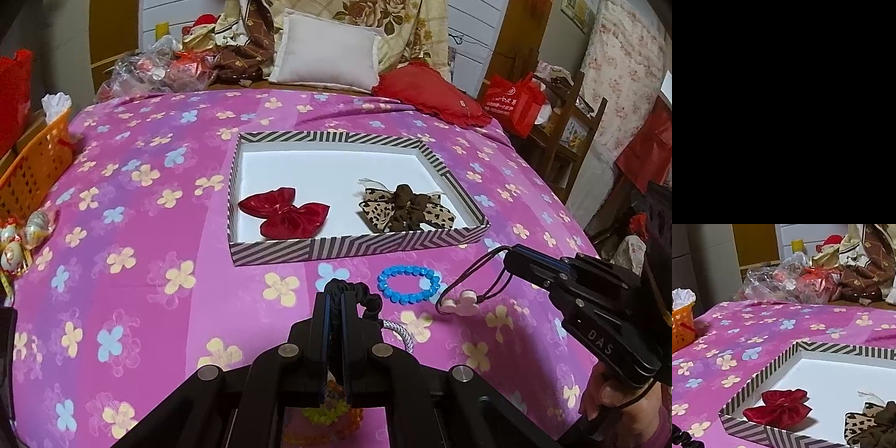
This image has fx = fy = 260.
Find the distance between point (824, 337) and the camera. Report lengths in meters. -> The camera sees point (824, 337) at a depth of 0.528 m.
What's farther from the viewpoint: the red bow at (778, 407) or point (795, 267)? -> Comparing the red bow at (778, 407) with point (795, 267), the object at greater depth is point (795, 267).
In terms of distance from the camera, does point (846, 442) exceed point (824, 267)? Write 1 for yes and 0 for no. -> 0
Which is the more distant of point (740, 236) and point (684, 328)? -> Comparing how far point (740, 236) and point (684, 328) are from the camera, the farther is point (740, 236).
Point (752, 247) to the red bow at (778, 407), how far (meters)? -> Measured point to point, point (752, 247) and the red bow at (778, 407) are 1.388 m apart.
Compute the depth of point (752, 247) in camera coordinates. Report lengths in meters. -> The z-distance from the camera to point (752, 247) is 1.529 m.
